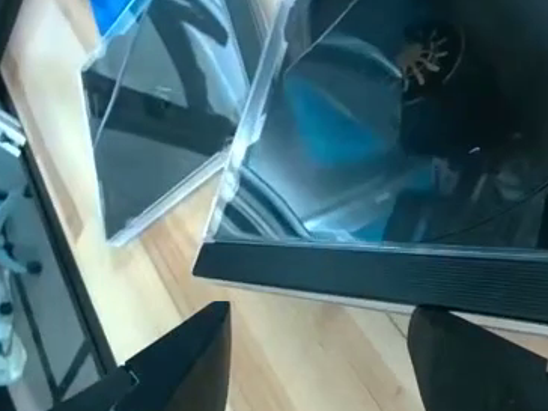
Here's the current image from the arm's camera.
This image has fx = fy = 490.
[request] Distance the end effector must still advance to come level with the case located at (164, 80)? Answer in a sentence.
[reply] Looking down the gripper's axis, the fingertips are behind the case located at (164, 80) by 7.5 inches.
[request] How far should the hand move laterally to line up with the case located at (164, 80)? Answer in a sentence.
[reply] To be in line with the case located at (164, 80), the fingertips should slide 3.1 inches to the left.
